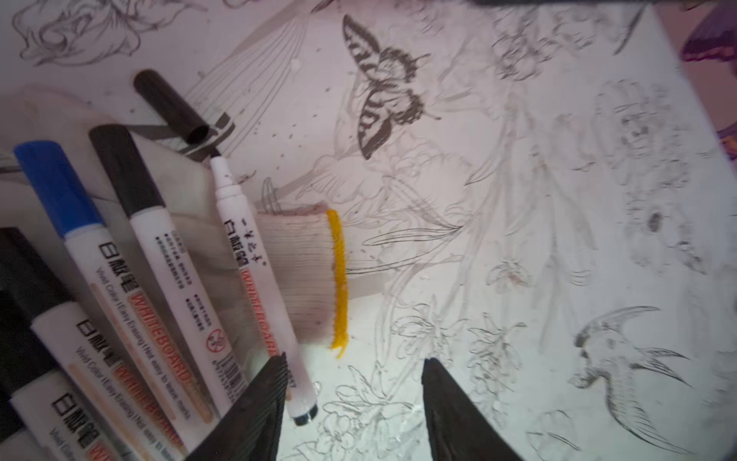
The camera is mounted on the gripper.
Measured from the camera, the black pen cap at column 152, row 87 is 4.8 inches away.
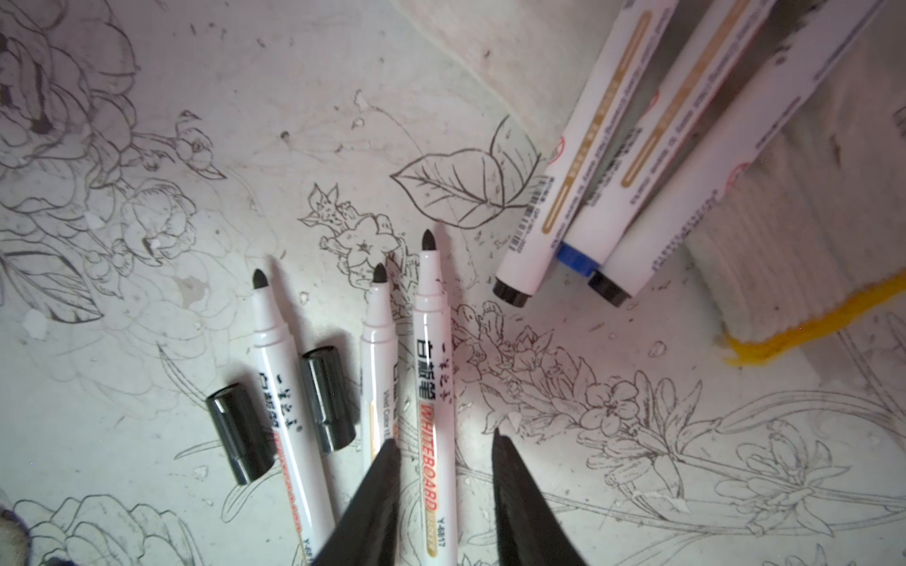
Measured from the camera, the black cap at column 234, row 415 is 4.7 inches away.
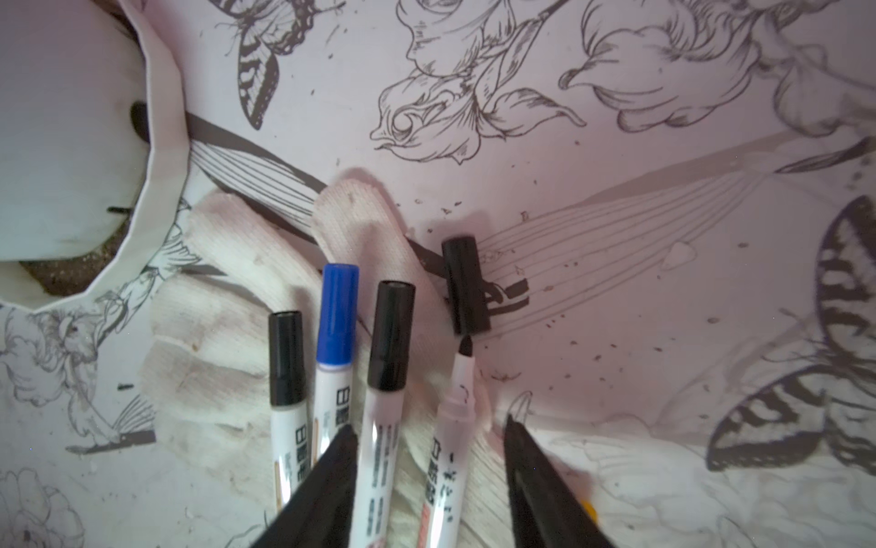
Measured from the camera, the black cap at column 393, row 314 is 4.1 inches away.
